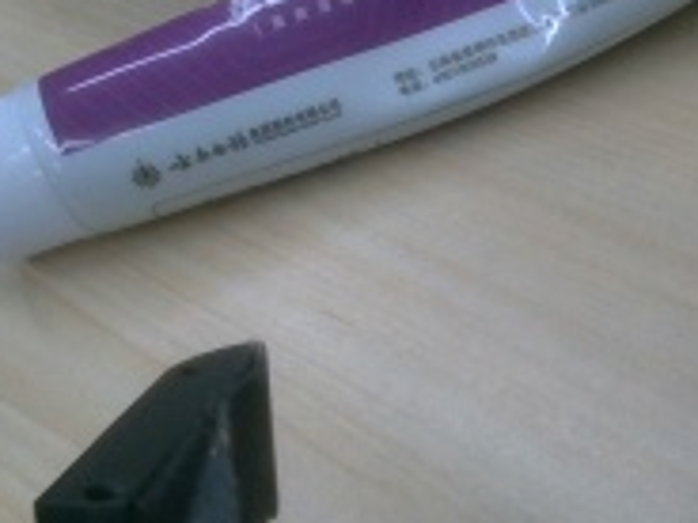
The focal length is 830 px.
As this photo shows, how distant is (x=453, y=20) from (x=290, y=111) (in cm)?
3.4

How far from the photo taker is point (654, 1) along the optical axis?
0.504 feet

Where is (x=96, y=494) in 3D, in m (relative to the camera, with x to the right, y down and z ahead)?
(-0.020, 0.019, 0.068)

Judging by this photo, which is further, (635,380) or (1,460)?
(1,460)

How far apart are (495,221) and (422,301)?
21 millimetres

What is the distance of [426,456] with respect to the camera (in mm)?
130

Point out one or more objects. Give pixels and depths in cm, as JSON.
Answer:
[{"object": "purple-and-white toothpaste tube", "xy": [392, 28], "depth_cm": 15.4}]

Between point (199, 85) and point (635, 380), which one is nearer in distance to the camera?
point (635, 380)

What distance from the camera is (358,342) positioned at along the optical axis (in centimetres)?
14.5

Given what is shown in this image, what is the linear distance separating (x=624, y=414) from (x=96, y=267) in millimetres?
104

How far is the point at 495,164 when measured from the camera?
0.526 ft

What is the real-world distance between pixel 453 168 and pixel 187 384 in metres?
0.088

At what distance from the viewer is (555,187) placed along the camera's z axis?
15.4 centimetres

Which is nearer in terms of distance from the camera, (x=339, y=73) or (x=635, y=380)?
(x=635, y=380)

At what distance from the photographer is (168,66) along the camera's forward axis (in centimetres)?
15.2

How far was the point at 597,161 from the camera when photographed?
155 millimetres

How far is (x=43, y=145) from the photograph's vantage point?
0.152m

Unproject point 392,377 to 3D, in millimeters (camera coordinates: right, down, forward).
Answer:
(8, 20, 140)
